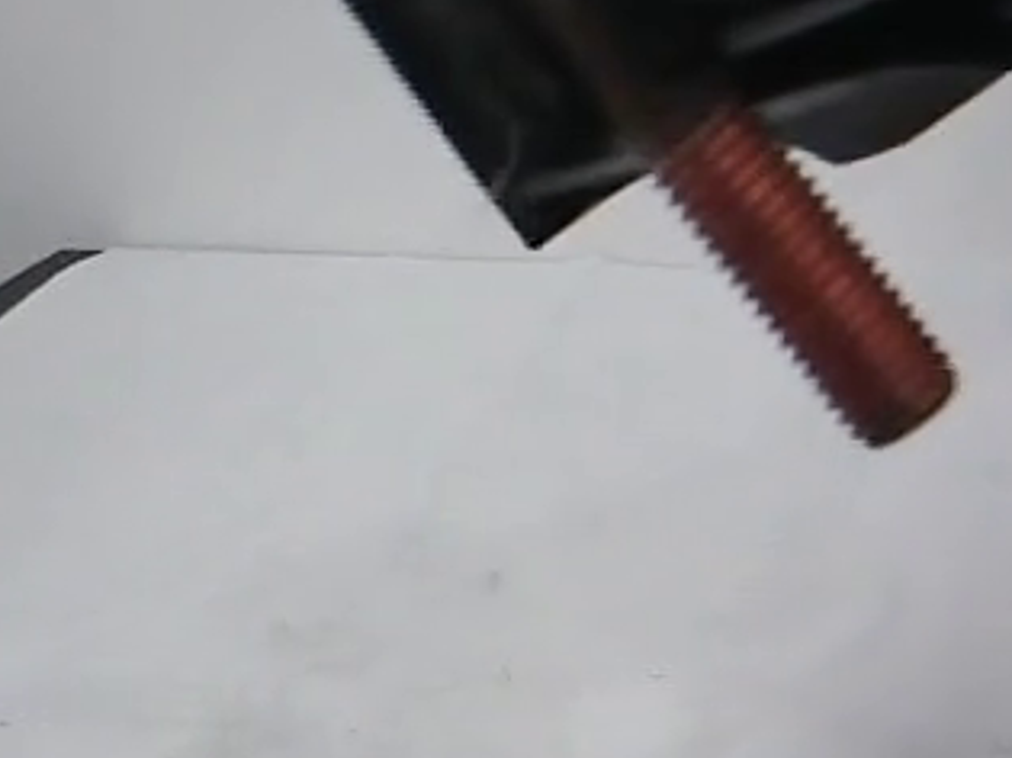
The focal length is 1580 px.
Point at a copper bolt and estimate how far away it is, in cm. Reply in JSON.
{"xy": [740, 191], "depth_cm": 11.0}
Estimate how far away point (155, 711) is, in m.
0.47
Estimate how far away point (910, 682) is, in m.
0.45
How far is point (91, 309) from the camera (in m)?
0.78
